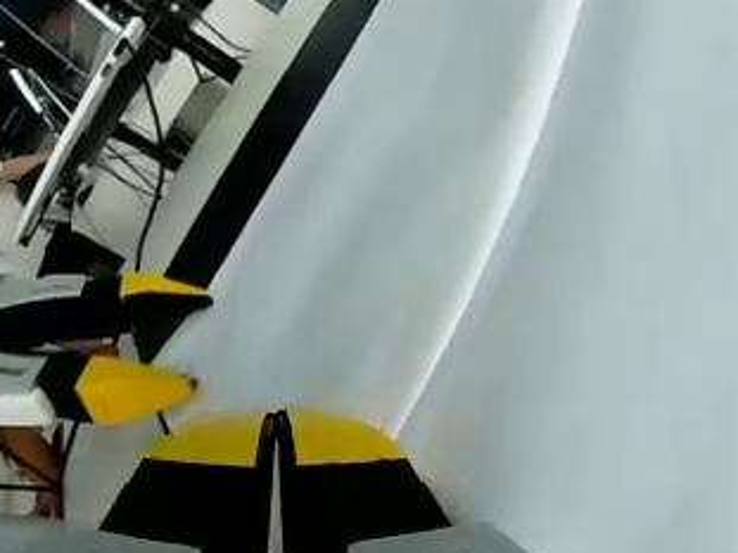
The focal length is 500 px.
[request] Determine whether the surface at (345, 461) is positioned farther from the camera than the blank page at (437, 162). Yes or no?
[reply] No
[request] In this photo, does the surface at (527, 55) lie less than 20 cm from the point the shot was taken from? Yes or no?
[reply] Yes
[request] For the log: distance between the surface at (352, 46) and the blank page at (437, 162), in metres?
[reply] 0.167
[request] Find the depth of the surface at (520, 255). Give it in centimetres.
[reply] 11.1
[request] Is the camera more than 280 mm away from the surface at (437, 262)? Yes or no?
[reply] No
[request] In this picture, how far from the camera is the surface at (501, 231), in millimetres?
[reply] 119
